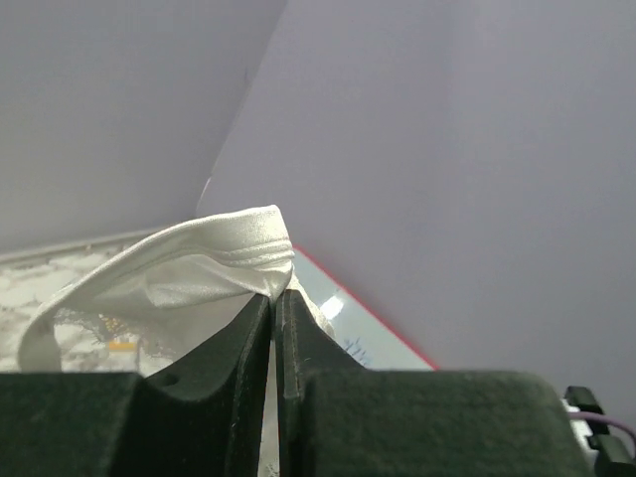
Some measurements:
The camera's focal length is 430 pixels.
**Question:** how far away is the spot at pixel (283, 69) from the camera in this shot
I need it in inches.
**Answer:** It's about 36 inches away.

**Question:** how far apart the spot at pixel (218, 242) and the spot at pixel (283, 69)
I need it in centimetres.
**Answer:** About 84 centimetres, straight-line.

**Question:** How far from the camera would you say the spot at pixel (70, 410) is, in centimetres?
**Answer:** Approximately 3 centimetres.

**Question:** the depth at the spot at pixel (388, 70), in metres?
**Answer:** That's 0.79 metres.

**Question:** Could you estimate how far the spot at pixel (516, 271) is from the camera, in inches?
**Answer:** Looks like 29 inches.

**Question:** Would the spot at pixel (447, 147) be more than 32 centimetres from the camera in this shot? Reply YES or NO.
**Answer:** YES.

